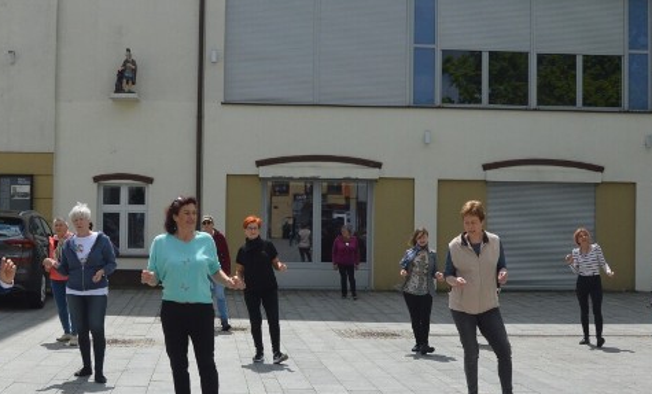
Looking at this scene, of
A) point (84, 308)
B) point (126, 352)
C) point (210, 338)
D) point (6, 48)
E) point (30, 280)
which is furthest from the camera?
point (6, 48)

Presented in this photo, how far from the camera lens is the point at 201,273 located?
27.4 ft

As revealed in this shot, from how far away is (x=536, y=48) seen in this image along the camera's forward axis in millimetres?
24833

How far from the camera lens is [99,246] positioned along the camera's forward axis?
10.7 m

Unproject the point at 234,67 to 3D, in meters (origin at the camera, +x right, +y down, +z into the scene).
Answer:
(-2.09, -2.93, 24.07)

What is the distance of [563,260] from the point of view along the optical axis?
24.8m

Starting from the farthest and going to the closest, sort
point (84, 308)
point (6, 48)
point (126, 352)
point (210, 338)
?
1. point (6, 48)
2. point (126, 352)
3. point (84, 308)
4. point (210, 338)

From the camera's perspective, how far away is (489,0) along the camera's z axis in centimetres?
2473

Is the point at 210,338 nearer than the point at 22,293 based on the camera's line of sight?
Yes

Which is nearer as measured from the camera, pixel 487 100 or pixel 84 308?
pixel 84 308

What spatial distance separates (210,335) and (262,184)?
51.8 feet

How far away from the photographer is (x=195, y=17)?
2391cm

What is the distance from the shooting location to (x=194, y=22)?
23.9 metres

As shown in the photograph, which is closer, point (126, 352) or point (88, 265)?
point (88, 265)

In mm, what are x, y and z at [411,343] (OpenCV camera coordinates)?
(1204, 2085, 15185)

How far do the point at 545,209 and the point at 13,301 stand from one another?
40.1 ft

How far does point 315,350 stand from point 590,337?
5103 mm

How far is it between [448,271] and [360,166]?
14.4 m

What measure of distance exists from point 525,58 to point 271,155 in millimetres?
6324

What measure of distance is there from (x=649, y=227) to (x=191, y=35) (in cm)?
1143

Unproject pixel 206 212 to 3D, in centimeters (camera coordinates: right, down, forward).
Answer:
(-268, 34, 2378)

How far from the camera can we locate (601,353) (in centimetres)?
1454

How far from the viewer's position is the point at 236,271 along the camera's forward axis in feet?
39.7
